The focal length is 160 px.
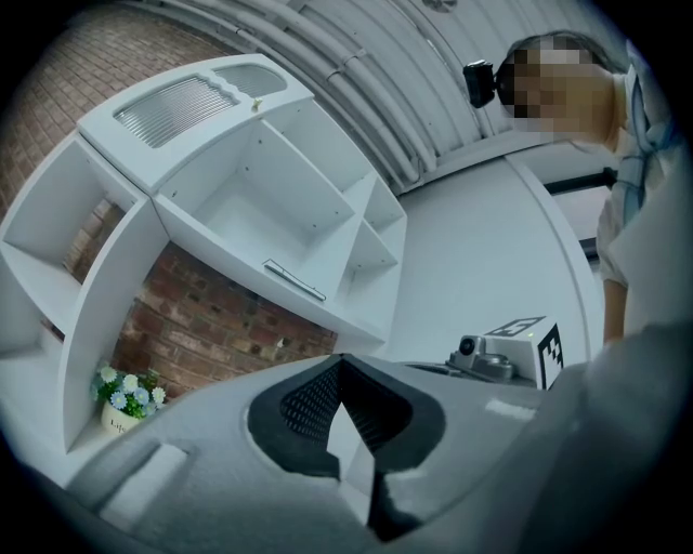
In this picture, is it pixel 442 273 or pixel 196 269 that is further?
pixel 442 273

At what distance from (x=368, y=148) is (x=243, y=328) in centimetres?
145.9

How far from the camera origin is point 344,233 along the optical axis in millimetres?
495

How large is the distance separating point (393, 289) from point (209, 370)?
71.1 cm

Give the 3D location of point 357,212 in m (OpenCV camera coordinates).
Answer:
(0.045, -0.208, 0.519)

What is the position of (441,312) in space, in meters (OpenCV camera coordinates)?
(0.512, 0.195, 0.779)

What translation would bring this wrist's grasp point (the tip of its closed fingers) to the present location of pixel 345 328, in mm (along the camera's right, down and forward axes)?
(-2, 119, 404)

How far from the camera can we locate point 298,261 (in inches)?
24.12

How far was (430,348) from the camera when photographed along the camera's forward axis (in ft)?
2.361

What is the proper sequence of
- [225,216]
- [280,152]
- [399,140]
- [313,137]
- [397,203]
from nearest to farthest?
[280,152], [225,216], [313,137], [397,203], [399,140]

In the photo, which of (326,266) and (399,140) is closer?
(326,266)

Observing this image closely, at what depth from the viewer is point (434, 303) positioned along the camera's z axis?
826 mm

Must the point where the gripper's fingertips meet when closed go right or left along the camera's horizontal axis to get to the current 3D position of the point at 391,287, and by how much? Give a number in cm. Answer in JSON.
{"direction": "right", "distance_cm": 18.0}

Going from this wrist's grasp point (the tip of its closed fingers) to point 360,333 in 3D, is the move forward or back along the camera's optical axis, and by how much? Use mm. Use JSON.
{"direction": "forward", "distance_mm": 420}

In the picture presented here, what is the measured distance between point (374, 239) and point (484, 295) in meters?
0.633

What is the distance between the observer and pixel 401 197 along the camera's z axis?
1.536m

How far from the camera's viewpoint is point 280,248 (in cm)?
57.2

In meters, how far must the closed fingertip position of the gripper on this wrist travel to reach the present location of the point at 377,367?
0.026

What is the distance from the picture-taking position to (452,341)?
670 millimetres

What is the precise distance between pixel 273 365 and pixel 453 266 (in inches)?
40.51

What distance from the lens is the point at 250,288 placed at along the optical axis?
1.484 ft

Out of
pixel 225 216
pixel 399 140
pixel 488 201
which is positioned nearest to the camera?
pixel 225 216

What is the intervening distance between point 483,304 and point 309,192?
2.958ft

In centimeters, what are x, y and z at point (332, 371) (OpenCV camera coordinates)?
(-0.7, 6.0, 9.4)

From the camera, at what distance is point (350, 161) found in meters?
0.633

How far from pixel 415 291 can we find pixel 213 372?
103.4cm
